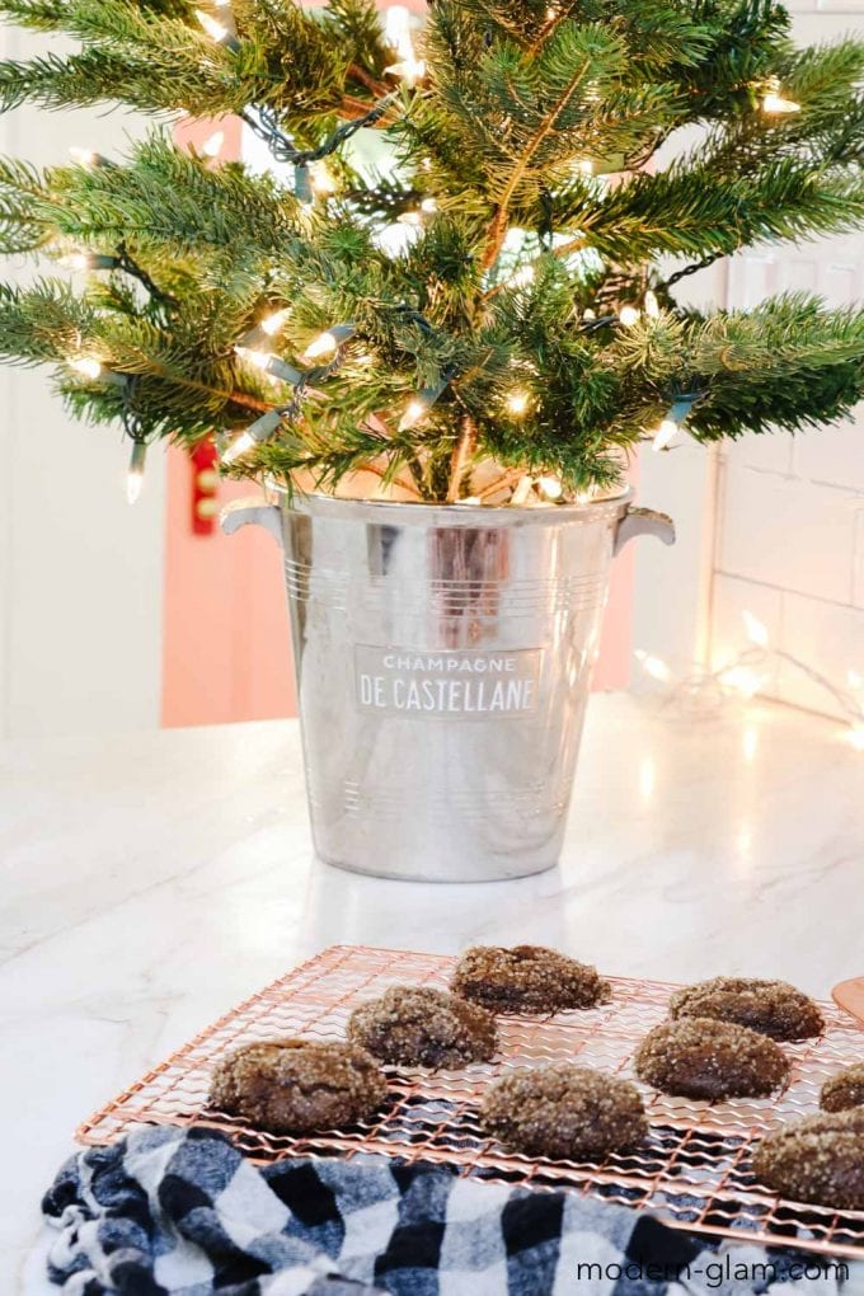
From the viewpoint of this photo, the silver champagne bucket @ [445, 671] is 1.45 metres away.
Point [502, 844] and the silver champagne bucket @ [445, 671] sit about 0.12 metres from each other.
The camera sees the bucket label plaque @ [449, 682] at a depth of 1.45 metres.
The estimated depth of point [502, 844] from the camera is 1.51 metres.
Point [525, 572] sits 1.45 metres from the camera.
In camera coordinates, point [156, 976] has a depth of 1.36 metres.
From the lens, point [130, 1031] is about 1.29 metres away.
